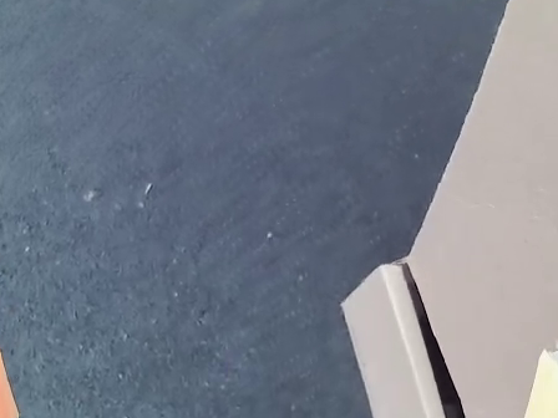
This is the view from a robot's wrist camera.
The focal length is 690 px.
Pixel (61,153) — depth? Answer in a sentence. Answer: Pixel (61,153) is at a depth of 29.5 cm.
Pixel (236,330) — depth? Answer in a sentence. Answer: Pixel (236,330) is at a depth of 27.9 cm.
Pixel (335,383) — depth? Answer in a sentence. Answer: Pixel (335,383) is at a depth of 27.5 cm.
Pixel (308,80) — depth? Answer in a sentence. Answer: Pixel (308,80) is at a depth of 31.2 cm.
